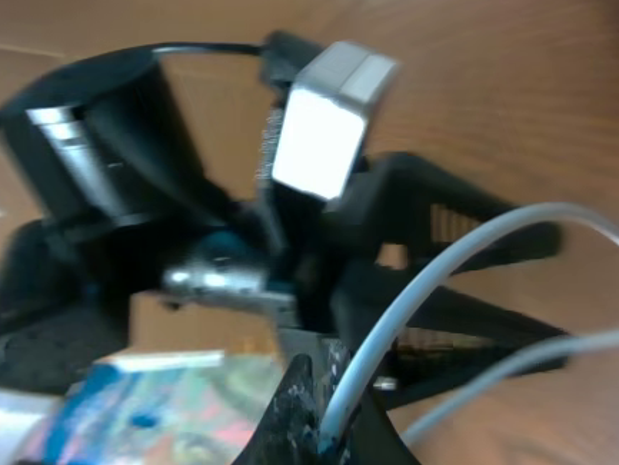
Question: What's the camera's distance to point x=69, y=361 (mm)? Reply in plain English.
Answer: From the viewpoint of this photo, point x=69, y=361 is 218 millimeters away.

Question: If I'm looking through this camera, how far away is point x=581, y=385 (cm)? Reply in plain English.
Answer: Point x=581, y=385 appears at a camera distance of 32.3 centimeters.

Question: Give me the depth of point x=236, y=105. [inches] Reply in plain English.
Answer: The distance from the camera to point x=236, y=105 is 37.8 inches.

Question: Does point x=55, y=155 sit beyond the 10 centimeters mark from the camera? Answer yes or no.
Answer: Yes

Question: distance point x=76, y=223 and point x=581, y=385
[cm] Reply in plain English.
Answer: The vector from point x=76, y=223 to point x=581, y=385 has a length of 33.6 centimeters.

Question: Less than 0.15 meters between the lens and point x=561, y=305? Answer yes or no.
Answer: No

